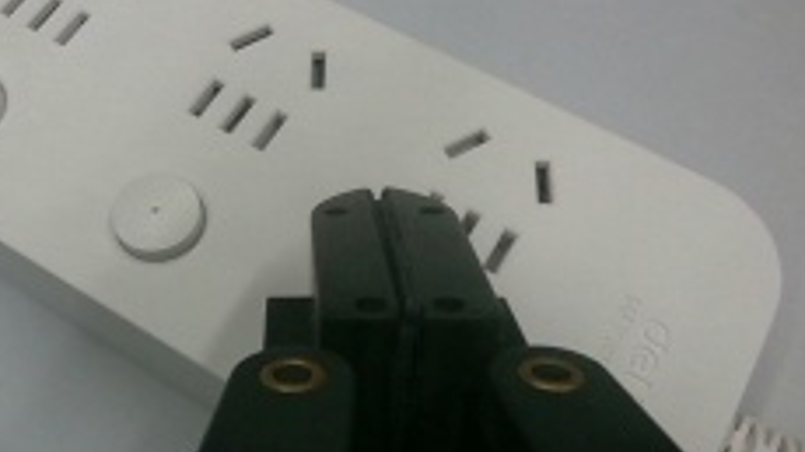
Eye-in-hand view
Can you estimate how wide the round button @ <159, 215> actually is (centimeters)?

1.4

